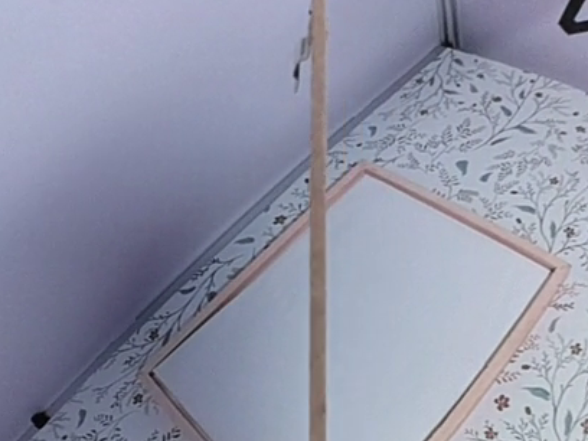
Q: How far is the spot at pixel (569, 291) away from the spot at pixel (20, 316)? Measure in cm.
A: 66.2 cm
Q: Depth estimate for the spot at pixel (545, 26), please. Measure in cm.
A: 74.0 cm
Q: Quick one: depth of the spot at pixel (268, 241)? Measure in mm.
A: 682 mm
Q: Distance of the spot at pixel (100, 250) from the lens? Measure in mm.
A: 589 mm
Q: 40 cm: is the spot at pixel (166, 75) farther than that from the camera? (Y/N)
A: Y
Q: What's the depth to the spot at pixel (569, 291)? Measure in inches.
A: 19.9 in
